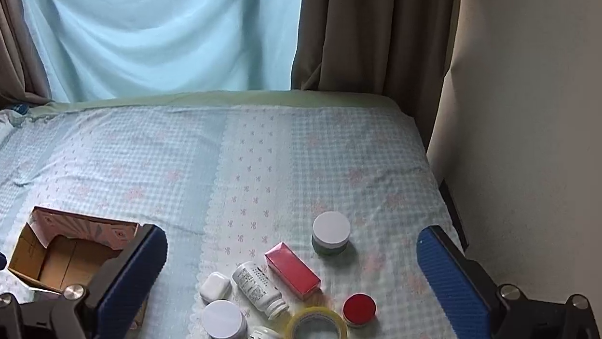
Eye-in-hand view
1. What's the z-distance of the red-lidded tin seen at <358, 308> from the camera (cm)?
38.0 cm
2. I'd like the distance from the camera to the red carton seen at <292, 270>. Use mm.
432 mm
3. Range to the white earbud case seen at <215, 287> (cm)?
43.3 cm
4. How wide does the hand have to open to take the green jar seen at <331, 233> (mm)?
64 mm
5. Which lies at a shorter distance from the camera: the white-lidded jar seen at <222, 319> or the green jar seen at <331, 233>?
the white-lidded jar
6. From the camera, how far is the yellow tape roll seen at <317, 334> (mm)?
383 mm
